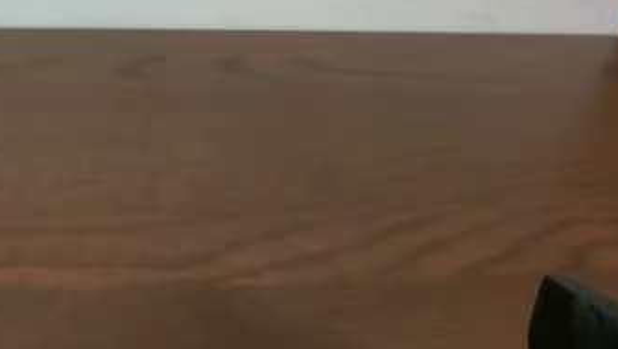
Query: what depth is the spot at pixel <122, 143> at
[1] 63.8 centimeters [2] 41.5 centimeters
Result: [2] 41.5 centimeters
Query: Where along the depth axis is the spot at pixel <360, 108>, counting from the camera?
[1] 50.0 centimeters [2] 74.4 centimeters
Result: [1] 50.0 centimeters
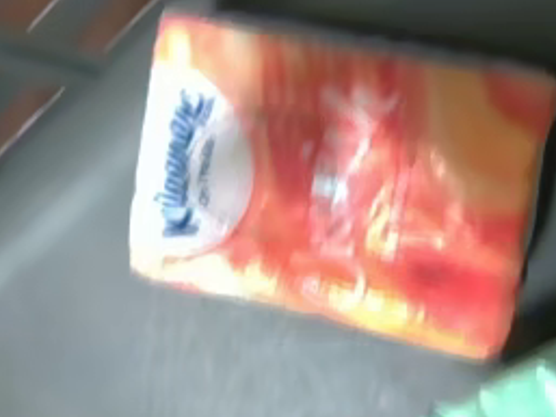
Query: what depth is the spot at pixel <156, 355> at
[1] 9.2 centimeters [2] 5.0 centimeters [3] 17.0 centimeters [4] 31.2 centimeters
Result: [3] 17.0 centimeters
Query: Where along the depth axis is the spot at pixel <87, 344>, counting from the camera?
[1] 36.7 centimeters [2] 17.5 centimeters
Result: [2] 17.5 centimeters
